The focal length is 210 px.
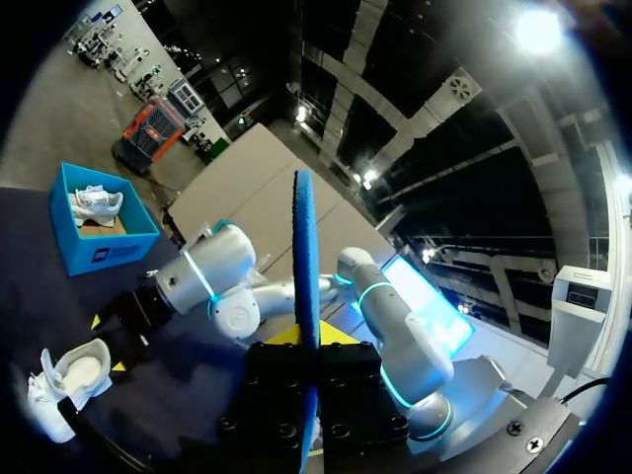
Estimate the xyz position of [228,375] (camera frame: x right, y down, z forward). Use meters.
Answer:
(-0.293, 0.458, 0.565)

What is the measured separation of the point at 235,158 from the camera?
7.789 ft

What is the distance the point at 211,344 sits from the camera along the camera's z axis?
0.633m

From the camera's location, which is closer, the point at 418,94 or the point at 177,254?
the point at 177,254

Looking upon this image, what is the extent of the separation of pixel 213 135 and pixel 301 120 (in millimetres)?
3551

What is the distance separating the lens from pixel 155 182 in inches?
107.89

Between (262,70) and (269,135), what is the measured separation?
609.6 centimetres

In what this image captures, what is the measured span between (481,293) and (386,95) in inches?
313.61

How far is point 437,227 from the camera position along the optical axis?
6.399 m

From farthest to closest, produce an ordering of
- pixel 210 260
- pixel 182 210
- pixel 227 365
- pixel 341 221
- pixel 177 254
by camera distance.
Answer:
pixel 182 210, pixel 341 221, pixel 177 254, pixel 227 365, pixel 210 260

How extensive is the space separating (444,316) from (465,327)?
0.747ft

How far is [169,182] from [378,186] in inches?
265.14

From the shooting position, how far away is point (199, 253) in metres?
0.324

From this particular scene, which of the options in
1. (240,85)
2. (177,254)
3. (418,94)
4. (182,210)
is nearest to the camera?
(177,254)

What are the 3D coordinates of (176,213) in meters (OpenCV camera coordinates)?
(-1.853, -0.380, 2.355)

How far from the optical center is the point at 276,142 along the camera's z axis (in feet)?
7.778

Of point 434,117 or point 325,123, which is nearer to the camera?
point 434,117

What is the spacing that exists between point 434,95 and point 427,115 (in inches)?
24.80

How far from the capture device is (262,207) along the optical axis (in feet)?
7.486

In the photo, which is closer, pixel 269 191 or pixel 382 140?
pixel 269 191

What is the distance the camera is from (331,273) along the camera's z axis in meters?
2.069

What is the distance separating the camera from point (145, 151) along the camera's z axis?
2.057 m

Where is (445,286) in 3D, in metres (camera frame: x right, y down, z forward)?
(5.790, 1.971, 7.727)
